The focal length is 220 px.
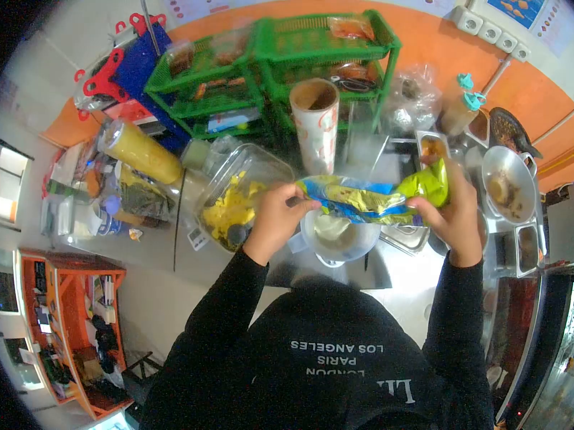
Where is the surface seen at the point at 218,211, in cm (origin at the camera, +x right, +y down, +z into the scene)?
(-20.7, -1.2, 64.4)

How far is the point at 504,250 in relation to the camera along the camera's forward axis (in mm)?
491

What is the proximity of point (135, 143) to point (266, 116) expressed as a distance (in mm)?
437

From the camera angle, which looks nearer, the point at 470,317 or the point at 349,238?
the point at 470,317

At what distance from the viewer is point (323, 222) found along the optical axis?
0.549 m

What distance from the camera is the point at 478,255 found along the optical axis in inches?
8.63

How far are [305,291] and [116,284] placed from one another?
1924 millimetres

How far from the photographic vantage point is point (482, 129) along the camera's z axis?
1.671 ft

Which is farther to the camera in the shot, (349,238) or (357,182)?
(349,238)

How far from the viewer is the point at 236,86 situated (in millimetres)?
587

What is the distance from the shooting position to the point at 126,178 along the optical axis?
1.778 ft

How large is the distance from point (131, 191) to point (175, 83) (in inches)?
13.69

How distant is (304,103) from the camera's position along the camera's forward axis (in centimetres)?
41.1

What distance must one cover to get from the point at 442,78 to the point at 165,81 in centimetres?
90.1

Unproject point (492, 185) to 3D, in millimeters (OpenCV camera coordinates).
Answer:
(713, -110, 510)

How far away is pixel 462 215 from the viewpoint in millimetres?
204

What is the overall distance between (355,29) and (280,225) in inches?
19.31

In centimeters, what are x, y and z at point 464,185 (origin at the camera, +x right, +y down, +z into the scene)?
(20.6, -3.6, 19.4)

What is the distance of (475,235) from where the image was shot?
0.211m

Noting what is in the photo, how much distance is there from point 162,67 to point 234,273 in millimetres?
595
